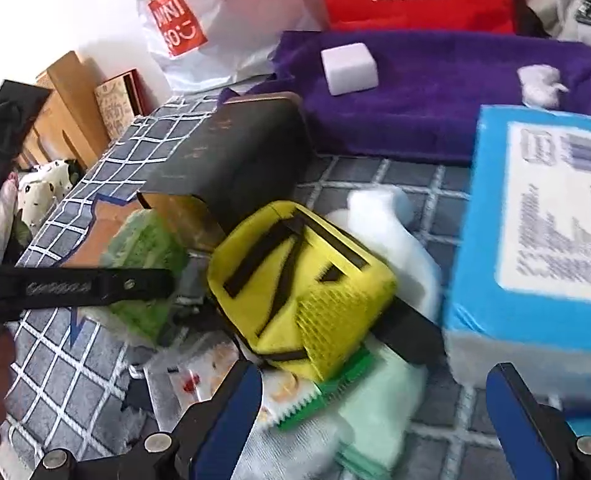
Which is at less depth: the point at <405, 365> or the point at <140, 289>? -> point at <405, 365>
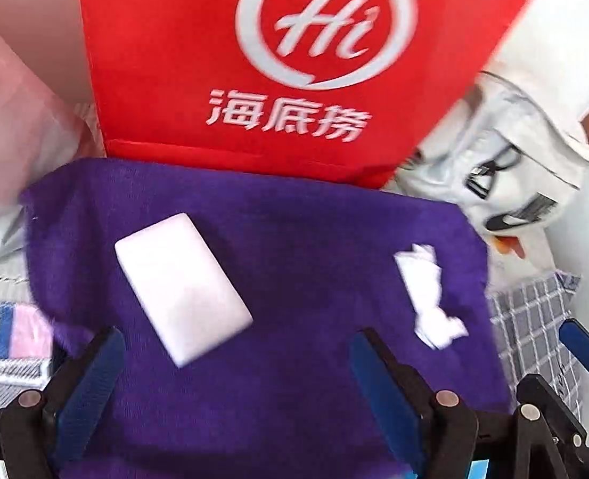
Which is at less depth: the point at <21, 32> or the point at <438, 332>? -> point at <21, 32>
